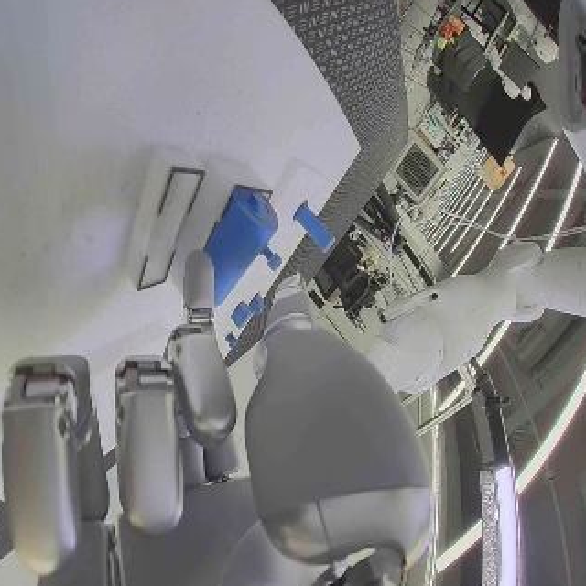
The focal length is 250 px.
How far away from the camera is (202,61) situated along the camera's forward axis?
74mm

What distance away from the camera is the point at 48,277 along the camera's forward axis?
6.6 centimetres

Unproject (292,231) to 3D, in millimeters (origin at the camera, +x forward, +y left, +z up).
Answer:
(287, 0, 57)

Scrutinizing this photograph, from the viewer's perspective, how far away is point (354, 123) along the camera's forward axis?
0.238 meters

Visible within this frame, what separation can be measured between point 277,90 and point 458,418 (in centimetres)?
320.0

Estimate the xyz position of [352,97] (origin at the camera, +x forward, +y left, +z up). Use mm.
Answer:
(200, -58, 140)

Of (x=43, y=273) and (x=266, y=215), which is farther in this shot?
(x=266, y=215)

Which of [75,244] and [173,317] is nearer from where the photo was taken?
[75,244]

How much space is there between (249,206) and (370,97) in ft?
0.660

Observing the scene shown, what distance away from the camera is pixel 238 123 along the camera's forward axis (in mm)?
112

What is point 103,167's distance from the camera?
0.066 metres

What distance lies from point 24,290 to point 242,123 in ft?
0.378

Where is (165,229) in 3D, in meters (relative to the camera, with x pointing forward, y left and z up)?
(0.101, 0.056, 0.024)

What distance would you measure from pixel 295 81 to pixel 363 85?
0.375ft

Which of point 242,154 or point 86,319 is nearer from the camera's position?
point 86,319

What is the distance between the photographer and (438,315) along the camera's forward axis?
32.6cm

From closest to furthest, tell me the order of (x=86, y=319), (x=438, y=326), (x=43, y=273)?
(x=43, y=273) < (x=86, y=319) < (x=438, y=326)

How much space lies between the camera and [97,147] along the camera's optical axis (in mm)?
60

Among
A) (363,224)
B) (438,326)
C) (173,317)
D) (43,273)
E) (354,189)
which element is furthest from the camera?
(363,224)

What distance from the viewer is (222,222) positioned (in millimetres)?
123

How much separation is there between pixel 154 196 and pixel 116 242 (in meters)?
0.025

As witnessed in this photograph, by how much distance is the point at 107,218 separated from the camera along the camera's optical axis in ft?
0.260

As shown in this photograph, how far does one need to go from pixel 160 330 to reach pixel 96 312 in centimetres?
7.4
